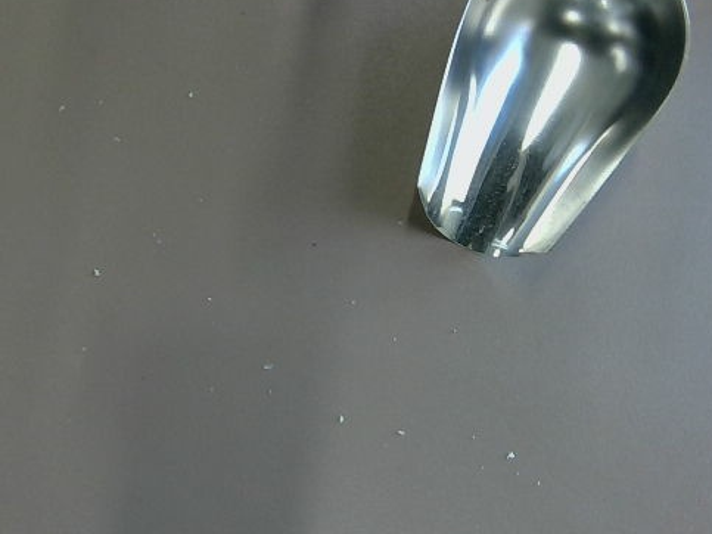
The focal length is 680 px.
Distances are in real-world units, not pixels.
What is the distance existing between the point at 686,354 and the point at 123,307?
269 millimetres

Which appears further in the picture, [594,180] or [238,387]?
[238,387]

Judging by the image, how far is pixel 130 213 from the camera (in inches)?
13.02

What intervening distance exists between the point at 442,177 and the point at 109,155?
16.4 centimetres

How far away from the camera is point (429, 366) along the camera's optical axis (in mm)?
328

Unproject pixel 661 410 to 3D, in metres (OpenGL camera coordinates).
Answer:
(0.142, -0.067, -0.327)

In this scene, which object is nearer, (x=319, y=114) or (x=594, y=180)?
(x=594, y=180)

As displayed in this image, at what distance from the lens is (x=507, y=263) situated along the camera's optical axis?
330 millimetres

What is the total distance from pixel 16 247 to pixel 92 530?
141 mm

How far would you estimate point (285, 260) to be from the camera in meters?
0.330

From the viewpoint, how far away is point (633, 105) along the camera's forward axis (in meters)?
0.305

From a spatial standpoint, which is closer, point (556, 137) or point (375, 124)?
point (556, 137)

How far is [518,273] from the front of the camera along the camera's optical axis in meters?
0.330

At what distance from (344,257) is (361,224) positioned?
1.8cm

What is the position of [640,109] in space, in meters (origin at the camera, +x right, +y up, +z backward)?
(0.126, 0.070, -0.304)

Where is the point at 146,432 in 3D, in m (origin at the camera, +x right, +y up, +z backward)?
(-0.100, -0.079, -0.326)

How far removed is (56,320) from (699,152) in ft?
1.055

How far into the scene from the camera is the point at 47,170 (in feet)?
1.088

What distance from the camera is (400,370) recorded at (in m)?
0.328

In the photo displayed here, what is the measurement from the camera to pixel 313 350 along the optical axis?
0.328 m
